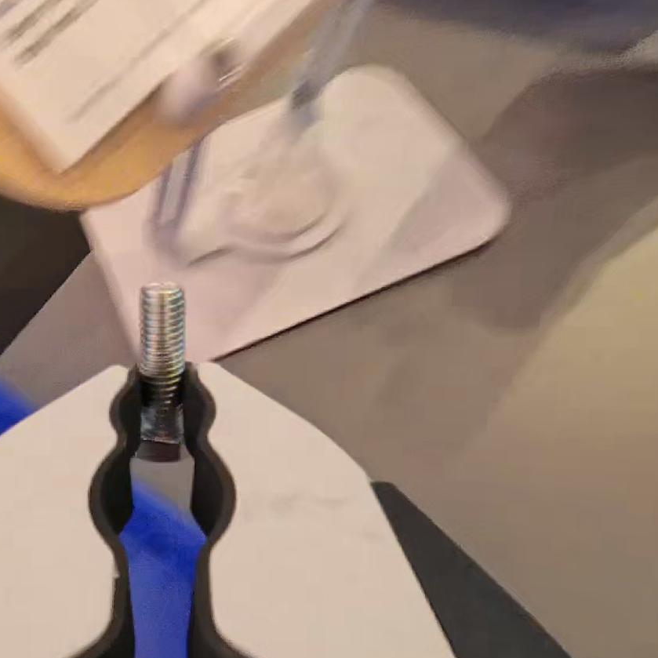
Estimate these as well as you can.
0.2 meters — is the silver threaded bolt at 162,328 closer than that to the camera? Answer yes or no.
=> Yes
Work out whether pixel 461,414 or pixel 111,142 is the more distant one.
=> Pixel 461,414
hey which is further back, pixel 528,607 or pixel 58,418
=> Pixel 528,607
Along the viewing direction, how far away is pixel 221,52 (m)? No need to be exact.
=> 0.21 meters
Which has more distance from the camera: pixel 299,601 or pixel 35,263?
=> Pixel 35,263
